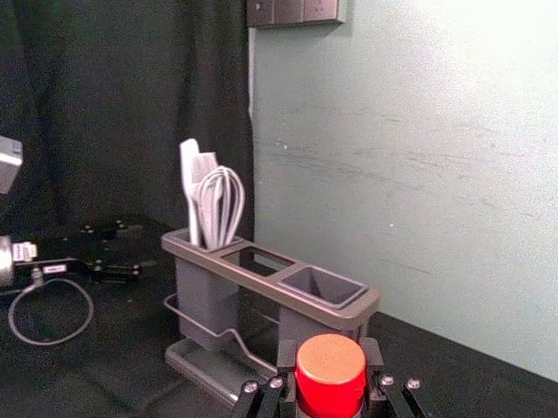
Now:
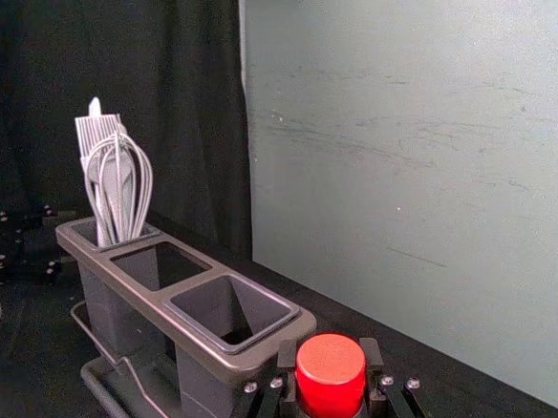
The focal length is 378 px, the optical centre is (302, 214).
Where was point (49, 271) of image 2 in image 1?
[135, 273]
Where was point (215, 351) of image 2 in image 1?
[325, 308]
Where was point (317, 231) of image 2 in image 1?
[317, 245]
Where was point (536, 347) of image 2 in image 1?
[508, 339]
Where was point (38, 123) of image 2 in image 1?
[73, 148]
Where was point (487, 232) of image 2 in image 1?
[466, 243]
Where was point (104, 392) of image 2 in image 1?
[192, 366]
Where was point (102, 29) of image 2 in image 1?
[133, 67]
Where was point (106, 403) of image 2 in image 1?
[196, 373]
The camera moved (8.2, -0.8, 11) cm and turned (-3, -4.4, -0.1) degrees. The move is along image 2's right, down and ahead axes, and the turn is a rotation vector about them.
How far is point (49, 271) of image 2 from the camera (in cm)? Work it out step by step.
Same point in image 1: (135, 273)
Lens distortion: small
Corrected for the turn = (135, 273) rotated by (3, 4.4, 0.1) degrees = (170, 251)
Disparity in x = 170 − 49 = 121 px
Pixels from centre = 170 − 302 = -132 px
Depth = (focal length × move right − pixels from centre × move ahead) ÷ disparity = (378 × 8.2 − (-132) × 11) ÷ 121 = (3099.6 − (-1452)) ÷ 121 = 4551.6 ÷ 121 = 37.6 cm
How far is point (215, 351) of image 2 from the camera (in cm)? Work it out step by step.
Same point in image 1: (325, 308)
Lens distortion: small
Corrected for the turn = (325, 308) rotated by (3, 4.4, 0.1) degrees = (354, 288)
Disparity in x = 354 − 215 = 139 px
Pixels from centre = 354 − 302 = 52 px
Depth = (focal length × move right − pixels from centre × move ahead) ÷ disparity = (378 × 8.2 − 52 × 11) ÷ 139 = (3099.6 − 572) ÷ 139 = 2527.6 ÷ 139 = 18.2 cm
